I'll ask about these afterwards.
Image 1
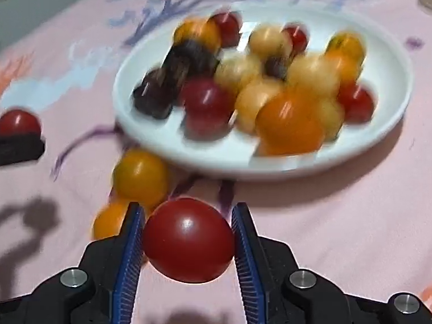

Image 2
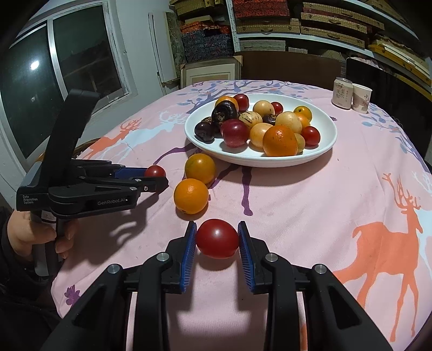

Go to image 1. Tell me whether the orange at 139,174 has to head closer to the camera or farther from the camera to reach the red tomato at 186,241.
Closer.
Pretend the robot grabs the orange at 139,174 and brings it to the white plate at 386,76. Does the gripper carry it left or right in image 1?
Right.
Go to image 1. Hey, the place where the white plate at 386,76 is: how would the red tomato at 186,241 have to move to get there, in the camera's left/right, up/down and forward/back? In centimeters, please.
17.0cm to the right, 7.6cm up, 16.1cm forward.
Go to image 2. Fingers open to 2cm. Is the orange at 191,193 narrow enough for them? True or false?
False.
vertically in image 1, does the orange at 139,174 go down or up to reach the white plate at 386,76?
Up.
